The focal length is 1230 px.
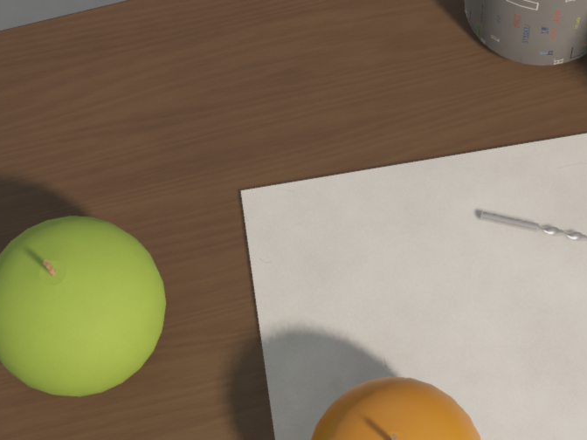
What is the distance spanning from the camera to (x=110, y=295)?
19.43 inches

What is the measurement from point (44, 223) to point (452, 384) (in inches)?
7.33

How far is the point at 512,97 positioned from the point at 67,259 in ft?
0.756

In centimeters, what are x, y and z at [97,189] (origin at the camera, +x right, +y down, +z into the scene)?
(-9.3, -1.5, 58.9)

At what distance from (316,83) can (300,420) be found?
171mm

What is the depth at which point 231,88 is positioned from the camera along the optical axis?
0.607 meters

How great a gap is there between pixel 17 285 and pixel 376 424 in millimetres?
154

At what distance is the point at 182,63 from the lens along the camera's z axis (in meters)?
0.616

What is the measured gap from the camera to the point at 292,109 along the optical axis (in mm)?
599

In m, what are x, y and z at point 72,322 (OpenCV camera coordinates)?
(-0.087, 0.041, 0.488)

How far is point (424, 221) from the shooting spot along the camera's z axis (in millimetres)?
564

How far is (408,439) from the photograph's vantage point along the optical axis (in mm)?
454

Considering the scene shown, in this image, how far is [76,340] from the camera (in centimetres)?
49.0

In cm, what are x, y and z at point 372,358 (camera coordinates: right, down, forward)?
(3.5, 6.1, 53.7)

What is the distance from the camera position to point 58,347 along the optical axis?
1.607 ft

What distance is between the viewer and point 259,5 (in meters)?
0.627

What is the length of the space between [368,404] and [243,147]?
17.2 centimetres
